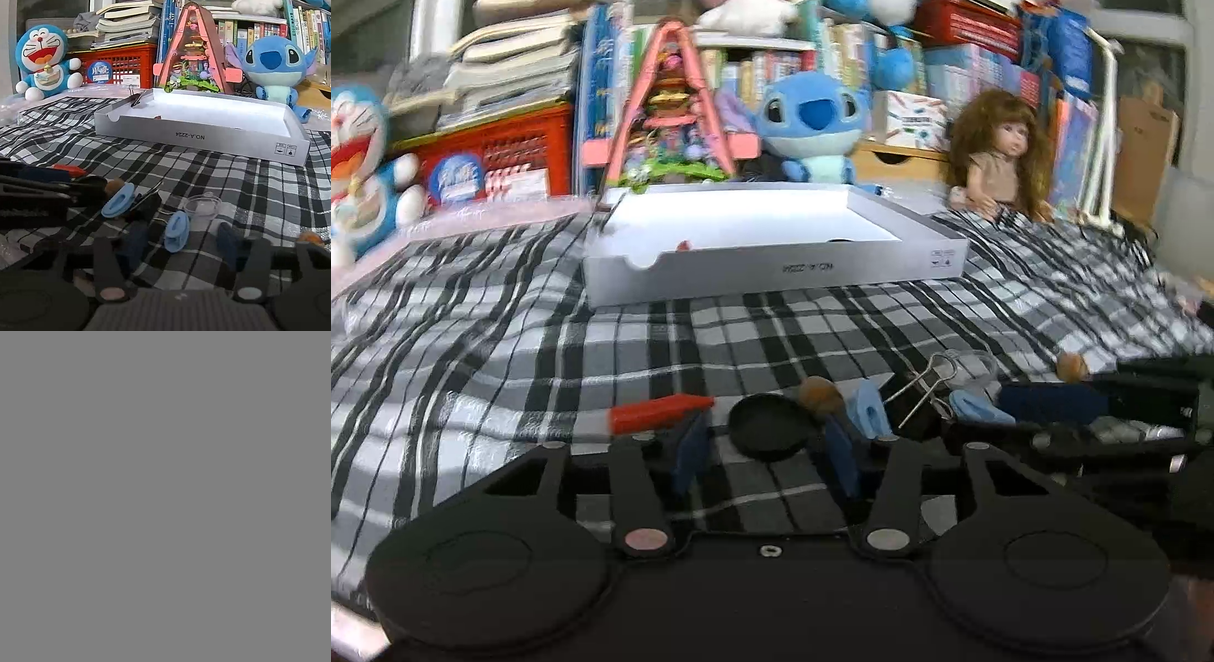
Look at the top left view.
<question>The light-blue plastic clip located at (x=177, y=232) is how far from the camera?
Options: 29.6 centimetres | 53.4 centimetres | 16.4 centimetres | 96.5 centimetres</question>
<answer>16.4 centimetres</answer>
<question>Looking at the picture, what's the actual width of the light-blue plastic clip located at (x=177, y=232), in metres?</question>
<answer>0.018 metres.</answer>
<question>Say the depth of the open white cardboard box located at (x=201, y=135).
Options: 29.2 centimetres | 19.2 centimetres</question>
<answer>29.2 centimetres</answer>
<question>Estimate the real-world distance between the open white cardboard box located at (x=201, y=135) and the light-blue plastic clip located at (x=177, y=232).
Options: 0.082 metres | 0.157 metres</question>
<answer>0.157 metres</answer>
